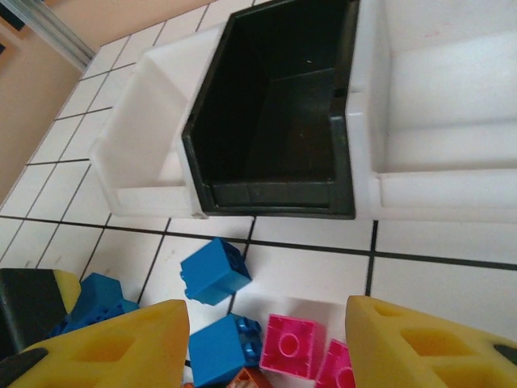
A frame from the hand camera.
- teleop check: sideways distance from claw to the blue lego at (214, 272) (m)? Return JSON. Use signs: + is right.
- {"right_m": -0.034}
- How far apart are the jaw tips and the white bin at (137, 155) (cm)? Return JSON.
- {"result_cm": 27.2}
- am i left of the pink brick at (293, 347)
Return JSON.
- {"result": true}
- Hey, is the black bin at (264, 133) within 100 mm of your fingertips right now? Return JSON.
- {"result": false}
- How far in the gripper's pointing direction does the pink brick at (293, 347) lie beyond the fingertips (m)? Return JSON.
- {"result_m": 0.062}
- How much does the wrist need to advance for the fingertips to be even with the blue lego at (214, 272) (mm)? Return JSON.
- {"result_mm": 113}
